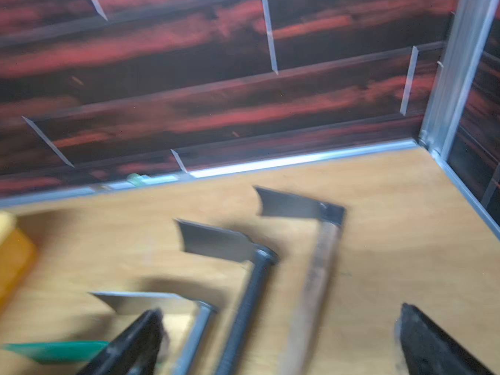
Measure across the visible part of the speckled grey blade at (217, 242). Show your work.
Real size ≈ 9.3 cm
Edges: (181, 235), (254, 250)
Size in the image = √((254 − 181)² + (250 − 235)²) = 75 px
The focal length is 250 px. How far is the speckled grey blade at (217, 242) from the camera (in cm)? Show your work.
Distance from the camera = focal length × real size / size in the image = 250 × 9.3 / 75 = 31.0 cm
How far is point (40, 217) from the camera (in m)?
0.477
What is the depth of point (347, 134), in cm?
48.9
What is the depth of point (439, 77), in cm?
41.6
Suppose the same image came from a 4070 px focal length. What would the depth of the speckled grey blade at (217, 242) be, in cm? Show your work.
Distance from the camera = focal length × real size / size in the image = 4070 × 9.3 / 75 = 504.7 cm
